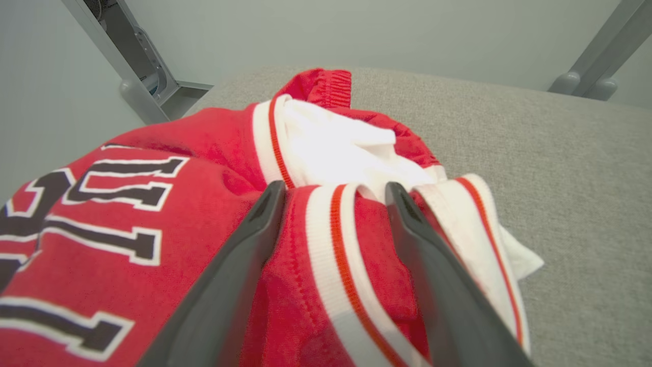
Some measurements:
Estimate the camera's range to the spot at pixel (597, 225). Roughly 5.5 in.
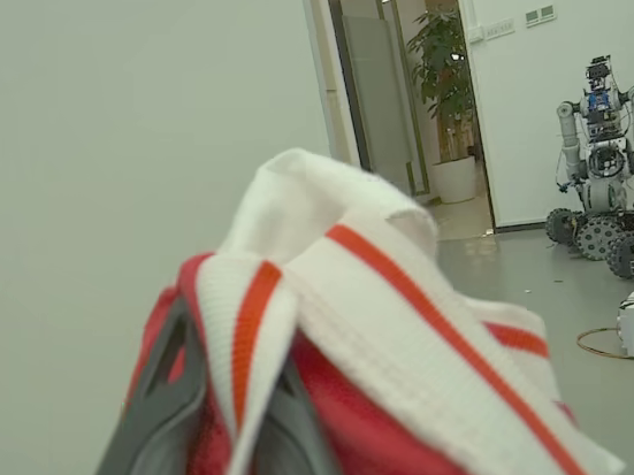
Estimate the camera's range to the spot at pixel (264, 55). Roughly 36.4 in.
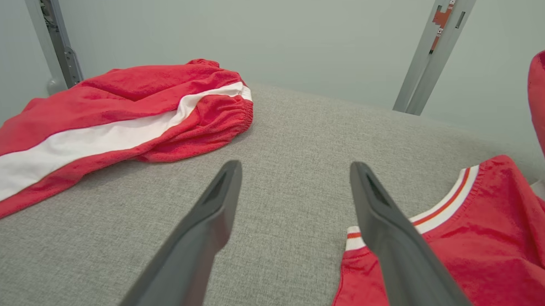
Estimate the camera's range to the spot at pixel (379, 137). Roughly 12.9 in.
